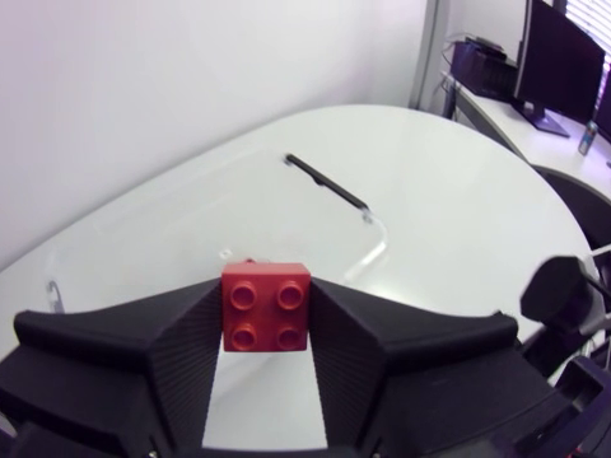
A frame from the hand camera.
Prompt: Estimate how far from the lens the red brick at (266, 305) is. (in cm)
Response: It's about 9.7 cm away.

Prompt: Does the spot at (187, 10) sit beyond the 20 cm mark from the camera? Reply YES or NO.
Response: YES

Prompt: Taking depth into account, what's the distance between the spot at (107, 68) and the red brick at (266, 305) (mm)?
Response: Around 492 mm.

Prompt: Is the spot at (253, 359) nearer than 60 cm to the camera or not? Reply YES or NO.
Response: YES

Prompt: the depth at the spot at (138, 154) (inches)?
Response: Somewhere near 19.3 in.

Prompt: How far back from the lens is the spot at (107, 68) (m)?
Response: It's 0.341 m away.

